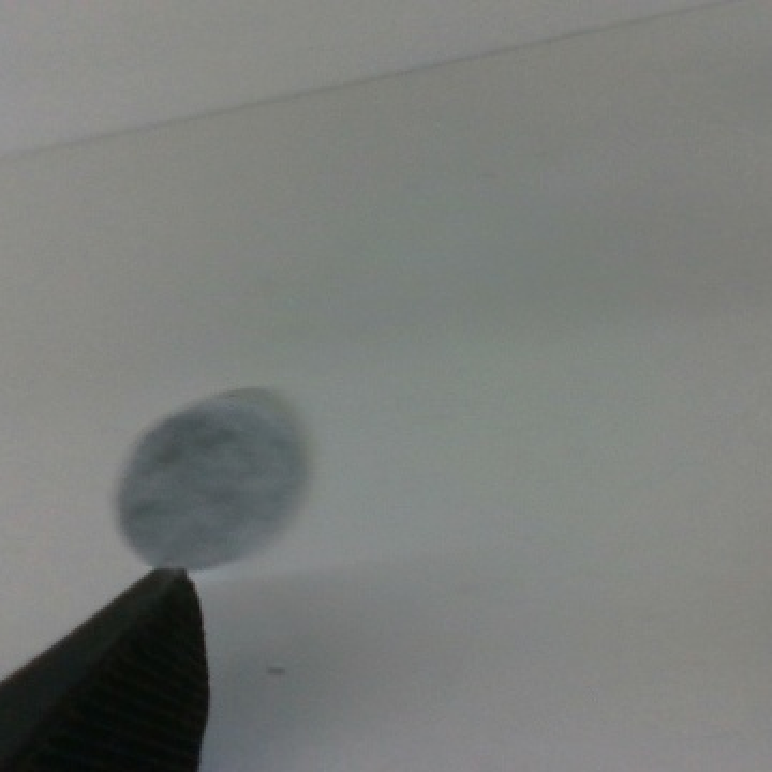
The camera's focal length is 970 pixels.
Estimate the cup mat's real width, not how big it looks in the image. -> 0.097 m
